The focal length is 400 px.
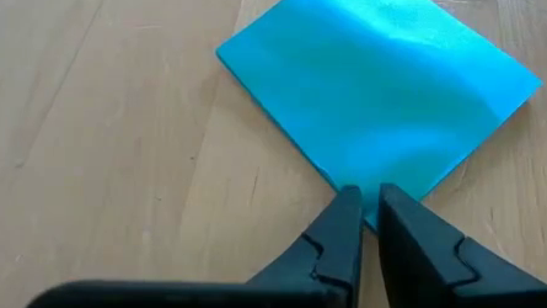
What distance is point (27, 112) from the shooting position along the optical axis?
0.435 ft

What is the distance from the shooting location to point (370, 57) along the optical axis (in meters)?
0.127

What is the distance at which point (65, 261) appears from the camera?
11.4cm

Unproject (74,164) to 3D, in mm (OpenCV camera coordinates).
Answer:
(-58, 3, 125)

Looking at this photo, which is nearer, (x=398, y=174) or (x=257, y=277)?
(x=257, y=277)

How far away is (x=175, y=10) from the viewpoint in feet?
0.486

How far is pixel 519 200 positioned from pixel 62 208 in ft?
0.440

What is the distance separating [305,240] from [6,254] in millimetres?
88

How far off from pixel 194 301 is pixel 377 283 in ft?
0.252

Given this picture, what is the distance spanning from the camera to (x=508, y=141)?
0.400ft

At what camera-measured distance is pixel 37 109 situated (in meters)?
0.133

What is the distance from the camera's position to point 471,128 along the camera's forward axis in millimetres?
115

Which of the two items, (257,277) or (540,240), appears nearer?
(257,277)

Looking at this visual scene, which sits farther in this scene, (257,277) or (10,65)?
(10,65)

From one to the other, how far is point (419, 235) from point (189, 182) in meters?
0.071

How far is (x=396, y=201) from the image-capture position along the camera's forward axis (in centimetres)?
9.1

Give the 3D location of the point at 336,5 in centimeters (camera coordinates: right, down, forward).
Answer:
(2.2, -5.2, 13.5)

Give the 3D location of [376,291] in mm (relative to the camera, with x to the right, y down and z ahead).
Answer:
(27, 36, 102)

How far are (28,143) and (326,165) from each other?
0.294 feet

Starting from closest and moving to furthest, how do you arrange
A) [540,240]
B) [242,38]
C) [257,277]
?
[257,277] < [540,240] < [242,38]

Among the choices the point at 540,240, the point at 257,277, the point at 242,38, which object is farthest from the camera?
the point at 242,38

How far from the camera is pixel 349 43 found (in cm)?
13.0

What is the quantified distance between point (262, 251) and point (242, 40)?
0.068 m
